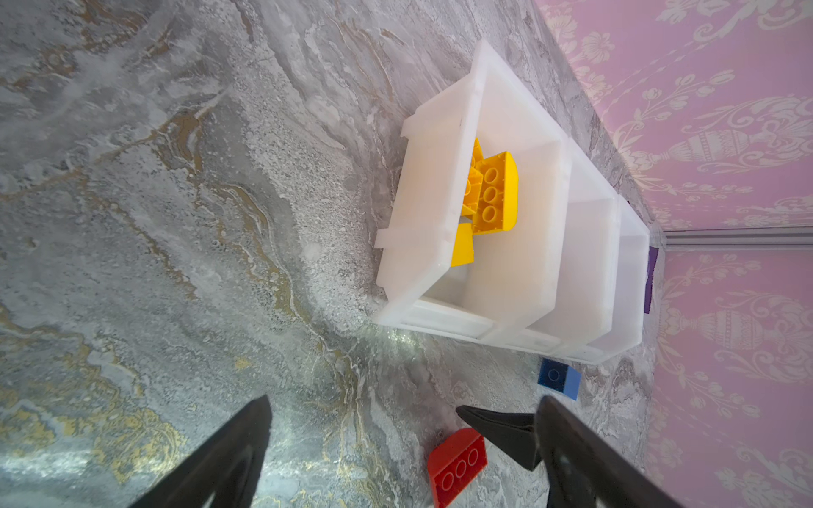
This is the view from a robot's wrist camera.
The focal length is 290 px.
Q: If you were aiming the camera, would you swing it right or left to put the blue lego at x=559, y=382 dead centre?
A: Right
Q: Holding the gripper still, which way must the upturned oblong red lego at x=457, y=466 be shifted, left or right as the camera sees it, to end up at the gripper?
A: Left
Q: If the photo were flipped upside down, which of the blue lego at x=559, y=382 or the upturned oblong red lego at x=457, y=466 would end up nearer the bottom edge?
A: The blue lego
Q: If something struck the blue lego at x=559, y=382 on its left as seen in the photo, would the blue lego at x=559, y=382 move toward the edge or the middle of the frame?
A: The edge
